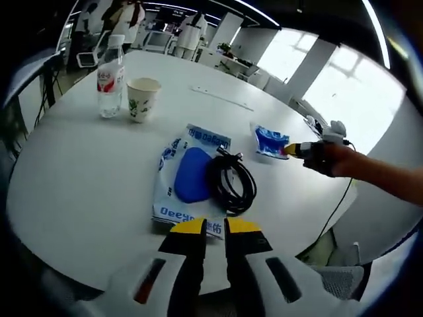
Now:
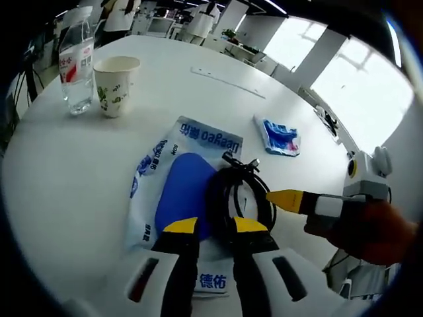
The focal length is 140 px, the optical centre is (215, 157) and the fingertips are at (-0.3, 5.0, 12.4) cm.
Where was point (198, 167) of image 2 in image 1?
[200, 156]
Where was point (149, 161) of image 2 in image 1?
[169, 151]
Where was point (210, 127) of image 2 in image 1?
[209, 131]
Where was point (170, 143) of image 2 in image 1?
[183, 141]
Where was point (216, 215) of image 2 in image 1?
[212, 184]
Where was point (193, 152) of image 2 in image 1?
[197, 147]
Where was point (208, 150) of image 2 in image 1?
[207, 146]
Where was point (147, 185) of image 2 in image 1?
[168, 165]
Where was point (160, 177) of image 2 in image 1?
[176, 161]
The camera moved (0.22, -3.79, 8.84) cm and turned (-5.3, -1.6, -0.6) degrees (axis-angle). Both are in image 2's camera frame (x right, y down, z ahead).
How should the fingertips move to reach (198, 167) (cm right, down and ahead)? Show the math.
Match in image 1: (200, 156)
Lens distortion: small
Without the rotation = (200, 156) rotated by (5.3, 1.6, 0.6) degrees = (204, 143)
Shift in y = 143 − 167 = -24 px
Pixels from centre = 143 − 157 = -14 px
Depth = (focal length × move down − pixels from centre × move ahead) ÷ shift = (140 × (-3.79) − (-14) × 8.84) ÷ (-24) = (-530.6 − (-123.76)) ÷ (-24) = -406.84 ÷ (-24) = 17.0 cm
Right of the camera = (x − centre x) × depth ÷ focal length = (198 − 215) × 17.0 ÷ 140 = -2.1 cm
Down from the camera = (y − centre y) × depth ÷ focal length = (167 − 157) × 17.0 ÷ 140 = 1.2 cm
From the fingertips = (right, down, depth) − fingertips = (-2.1, 1.2, 17.0) − (-0.3, 5.0, 12.4) = (-1.8, -3.8, 4.6) cm
Between the fingers? no
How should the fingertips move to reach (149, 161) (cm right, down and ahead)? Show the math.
Match in image 1: (169, 151)
Lens distortion: too large to triangulate
Estimated depth ≈ 14.9 cm
Right of the camera ≈ -7.7 cm
Down from the camera ≈ 0.5 cm
From the fingertips = (right, down, depth) − fingertips = (-7.7, 0.5, 14.9) − (-0.3, 5.0, 12.4) = (-7.4, -4.5, 2.5) cm
Between the fingers? no
